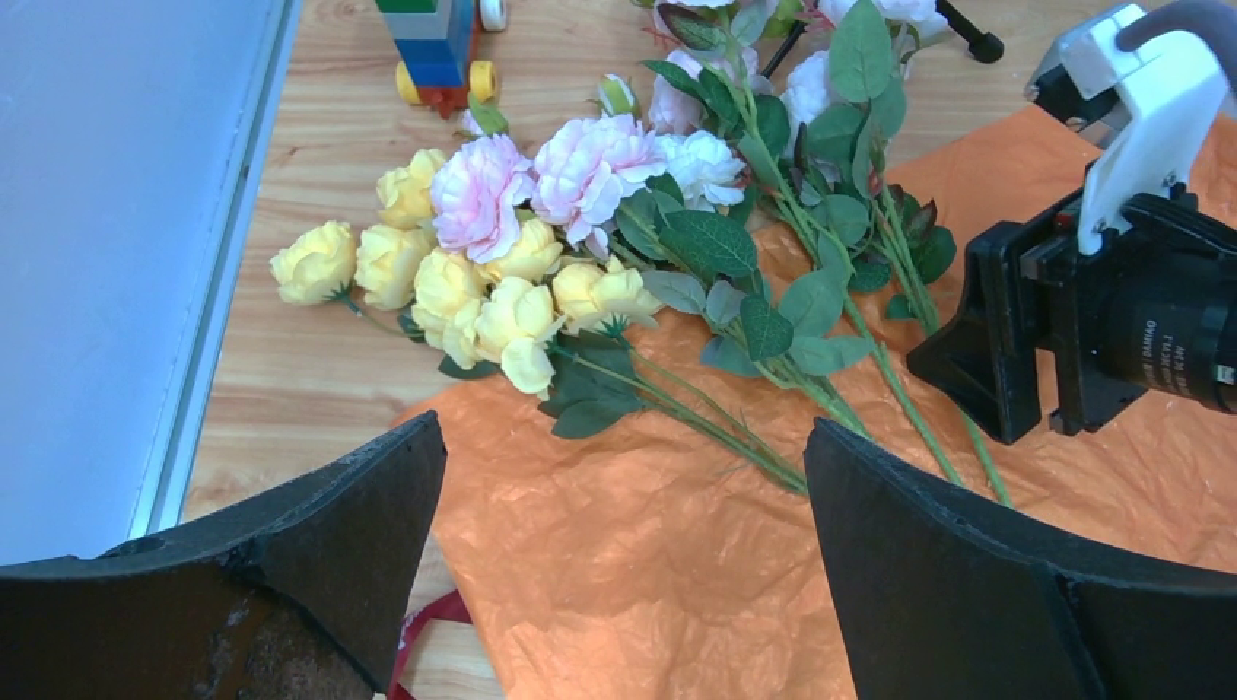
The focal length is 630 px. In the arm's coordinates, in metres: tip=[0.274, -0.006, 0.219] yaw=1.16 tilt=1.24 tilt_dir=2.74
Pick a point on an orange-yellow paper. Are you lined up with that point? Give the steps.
Orange-yellow paper: pixel (633, 553)
Going straight down, the gripper lands at: (638, 518)
Gap right in the image ≈ -0.002 m
Gap up in the image ≈ -0.018 m
Image right, in the arm's axes = (cos(yaw), sin(yaw)) = (cos(1.16), sin(1.16)) = (0.399, 0.917)
Image up, in the arm's axes = (-sin(yaw), cos(yaw)) = (-0.917, 0.399)
Move = gap right · image right + gap up · image up = -0.002 · (0.399, 0.917) + (-0.018) · (-0.917, 0.399) = (0.016, -0.009) m
New position = tip + move = (0.274, -0.006) + (0.016, -0.009) = (0.290, -0.015) m
Distance to move = √(0.016² + (-0.009)²) = 0.018 m
Lined up (within 0.02 m)? 0.018 < 0.02, so yes
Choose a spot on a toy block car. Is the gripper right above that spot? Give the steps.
Toy block car: pixel (426, 79)
Going straight down, the gripper lands at: (638, 518)
Gap right in the image ≈ -0.133 m
Gap up in the image ≈ 0.266 m
Image right, in the arm's axes = (cos(yaw), sin(yaw)) = (cos(1.16), sin(1.16)) = (0.399, 0.917)
Image up, in the arm's axes = (-sin(yaw), cos(yaw)) = (-0.917, 0.399)
Move = gap right · image right + gap up · image up = -0.133 · (0.399, 0.917) + 0.266 · (-0.917, 0.399) = (-0.297, -0.016) m
New position = tip + move = (0.274, -0.006) + (-0.297, -0.016) = (-0.023, -0.022) m
Distance to move = √((-0.297)² + (-0.016)²) = 0.297 m
Lined up (within 0.02 m)? 0.297 ≥ 0.02, so no
